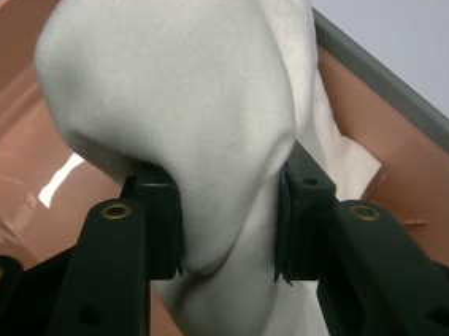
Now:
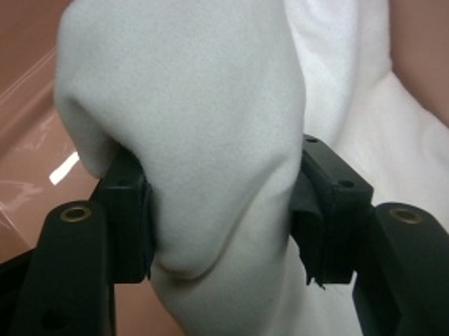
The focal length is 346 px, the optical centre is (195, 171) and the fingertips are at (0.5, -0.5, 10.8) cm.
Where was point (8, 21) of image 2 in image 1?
out of view
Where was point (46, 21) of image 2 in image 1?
[16, 54]
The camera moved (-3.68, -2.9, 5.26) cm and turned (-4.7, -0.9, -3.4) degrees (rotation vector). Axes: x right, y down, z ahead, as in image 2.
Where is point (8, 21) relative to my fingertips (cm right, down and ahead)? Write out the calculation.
Same point in image 1: out of view, so can't triangulate
Depth by eye ≈ 14.8 cm
Right of the camera = (x - centre x) * depth / focal length = (8 - 195) * 14.8 / 346 = -8.0 cm
Down from the camera = (y - centre y) * depth / focal length = (21 - 171) * 14.8 / 346 = -6.4 cm
Offset = (right, down, depth) - fingertips = (-8.0, -6.4, 14.8) - (0.5, -0.5, 10.8) = (-8.5, -5.9, 4.0) cm
Between the fingers? no
